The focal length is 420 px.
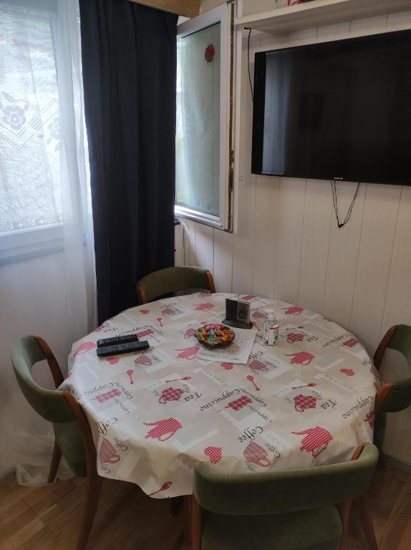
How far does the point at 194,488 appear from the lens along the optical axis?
1110 millimetres

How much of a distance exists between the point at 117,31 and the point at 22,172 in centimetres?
91

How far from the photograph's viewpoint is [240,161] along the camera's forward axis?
7.73ft

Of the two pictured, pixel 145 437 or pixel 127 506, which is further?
pixel 127 506

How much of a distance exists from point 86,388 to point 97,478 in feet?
1.15

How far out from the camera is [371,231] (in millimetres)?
2002

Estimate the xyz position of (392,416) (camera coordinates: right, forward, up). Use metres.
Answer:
(0.97, 2.15, -0.73)

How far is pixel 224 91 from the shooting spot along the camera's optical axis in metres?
2.06

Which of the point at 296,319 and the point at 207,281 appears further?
the point at 207,281

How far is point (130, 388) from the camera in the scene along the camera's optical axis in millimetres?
1549

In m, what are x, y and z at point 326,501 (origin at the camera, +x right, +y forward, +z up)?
(0.32, 1.10, -0.60)

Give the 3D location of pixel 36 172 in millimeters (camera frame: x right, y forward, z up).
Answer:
(-791, 1943, 480)

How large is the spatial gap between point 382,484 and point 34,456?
1.78 m

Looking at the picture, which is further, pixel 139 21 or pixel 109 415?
pixel 139 21

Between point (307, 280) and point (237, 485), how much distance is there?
4.77 ft

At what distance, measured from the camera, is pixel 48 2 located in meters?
1.83

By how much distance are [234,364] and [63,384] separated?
685mm

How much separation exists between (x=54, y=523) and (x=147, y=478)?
35.8 inches

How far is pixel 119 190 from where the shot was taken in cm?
234

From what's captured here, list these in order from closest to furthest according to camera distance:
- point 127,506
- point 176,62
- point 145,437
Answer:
point 145,437 < point 127,506 < point 176,62

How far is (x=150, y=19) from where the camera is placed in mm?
2256

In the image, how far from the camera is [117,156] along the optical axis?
230cm

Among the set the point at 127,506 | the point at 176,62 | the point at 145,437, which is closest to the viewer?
the point at 145,437
